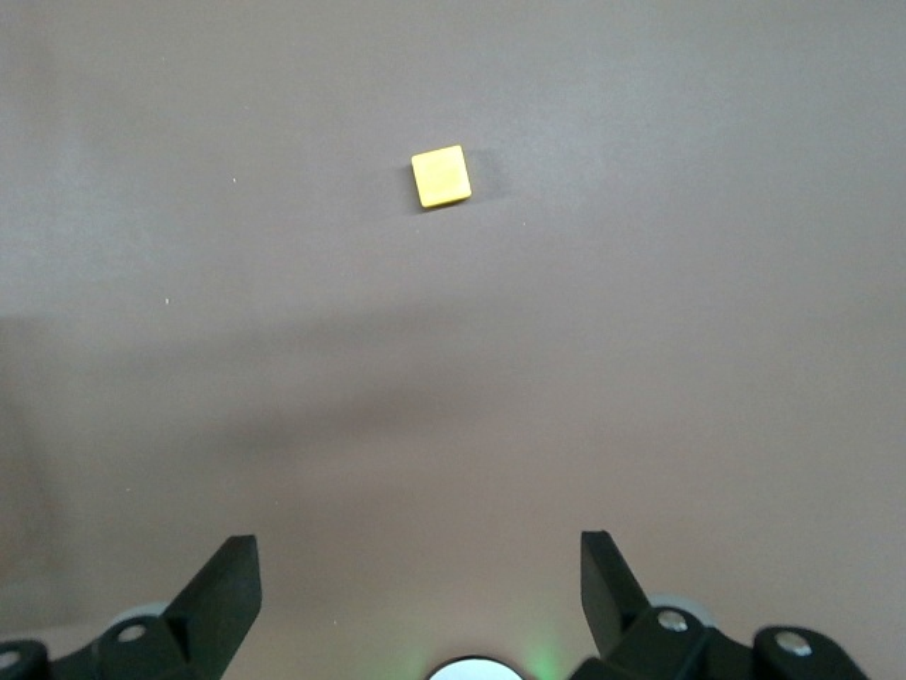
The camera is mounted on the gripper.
**How far am I from the small yellow cube block @ (x=442, y=177), measured at the fingertips?
1) 85.9 cm 2) 60.7 cm 3) 42.9 cm**
3

